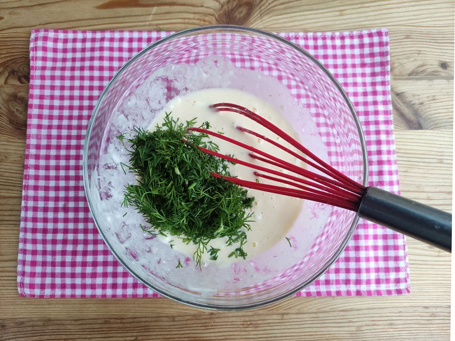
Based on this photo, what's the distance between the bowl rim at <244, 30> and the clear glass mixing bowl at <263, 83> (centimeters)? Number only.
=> 6.9
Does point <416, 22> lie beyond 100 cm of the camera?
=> no
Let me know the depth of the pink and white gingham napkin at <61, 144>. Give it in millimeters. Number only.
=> 549
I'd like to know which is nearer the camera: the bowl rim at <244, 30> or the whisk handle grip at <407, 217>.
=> whisk handle grip
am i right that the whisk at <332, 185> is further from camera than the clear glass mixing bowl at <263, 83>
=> no
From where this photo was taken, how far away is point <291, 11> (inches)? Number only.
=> 22.7
